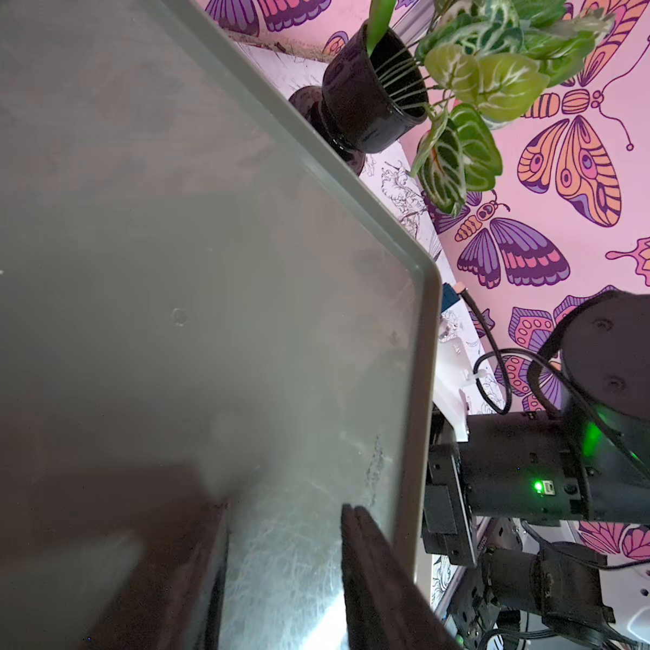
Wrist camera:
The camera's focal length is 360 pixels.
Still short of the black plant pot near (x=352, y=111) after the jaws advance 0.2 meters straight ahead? Yes.
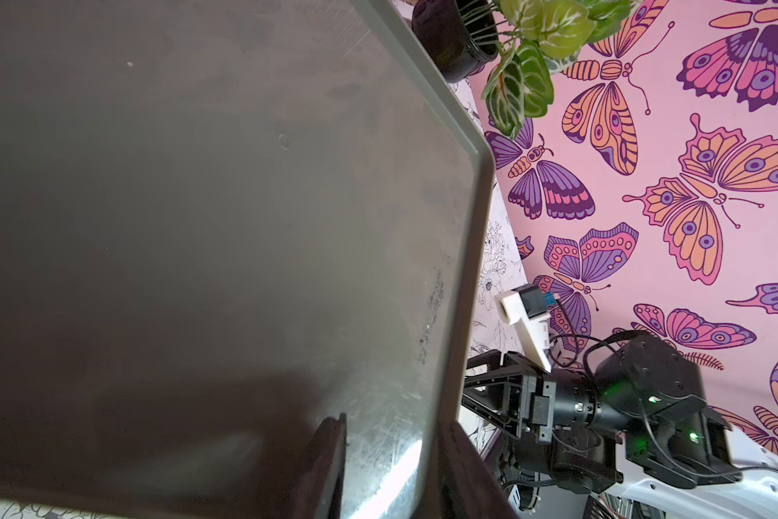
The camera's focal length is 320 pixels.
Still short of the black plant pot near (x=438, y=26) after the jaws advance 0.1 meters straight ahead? Yes.
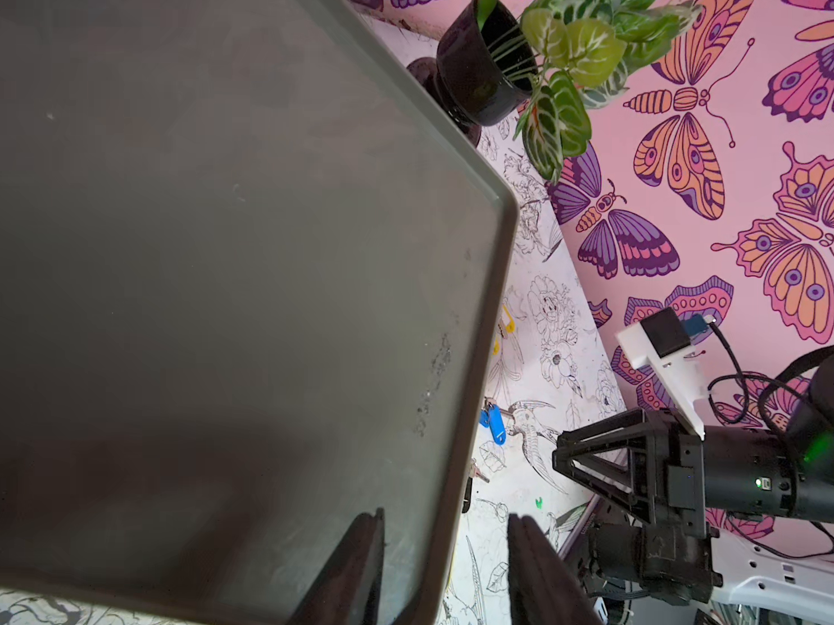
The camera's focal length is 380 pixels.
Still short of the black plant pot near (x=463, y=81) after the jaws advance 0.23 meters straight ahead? Yes.
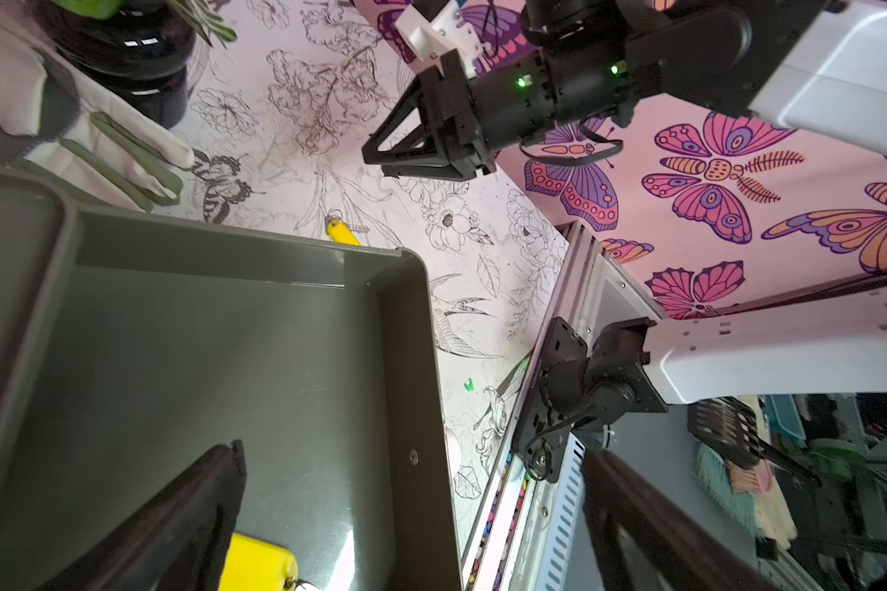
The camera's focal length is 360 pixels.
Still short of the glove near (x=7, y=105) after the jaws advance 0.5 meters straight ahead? No.
